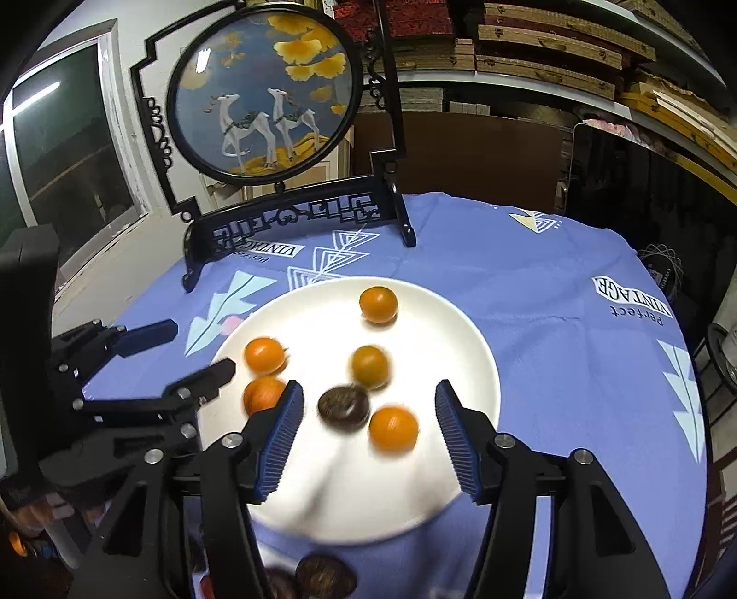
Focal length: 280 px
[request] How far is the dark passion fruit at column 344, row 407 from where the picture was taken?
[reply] 20.5 centimeters
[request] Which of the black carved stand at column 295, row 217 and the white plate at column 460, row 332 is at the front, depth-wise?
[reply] The white plate
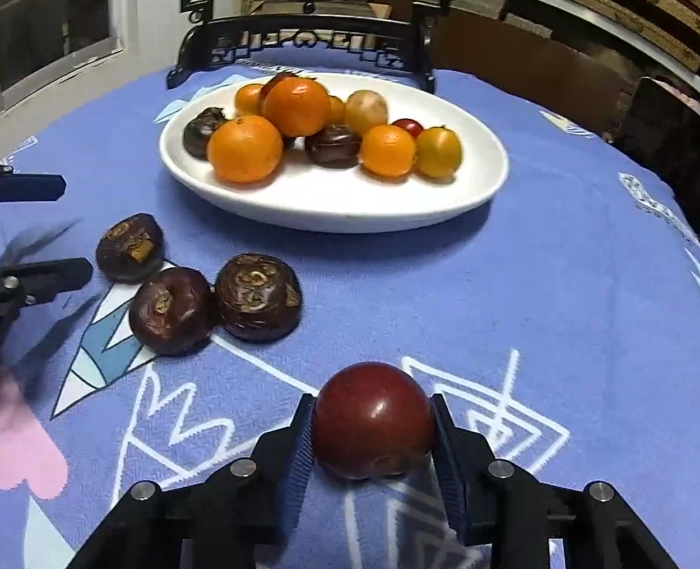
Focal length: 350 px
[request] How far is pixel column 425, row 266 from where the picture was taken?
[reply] 18.3 centimeters
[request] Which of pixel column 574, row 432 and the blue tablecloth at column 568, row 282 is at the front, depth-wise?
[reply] Pixel column 574, row 432
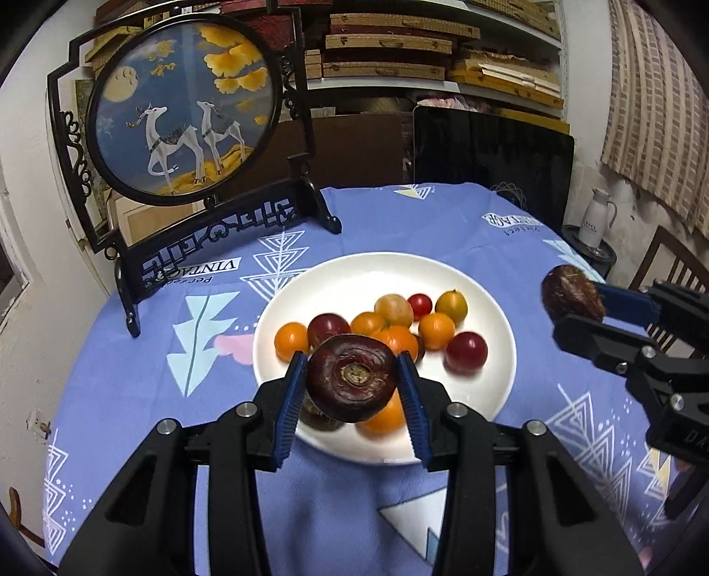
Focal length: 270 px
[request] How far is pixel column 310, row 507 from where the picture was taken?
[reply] 15.9 centimeters
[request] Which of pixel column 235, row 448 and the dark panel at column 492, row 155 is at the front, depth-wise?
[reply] Pixel column 235, row 448
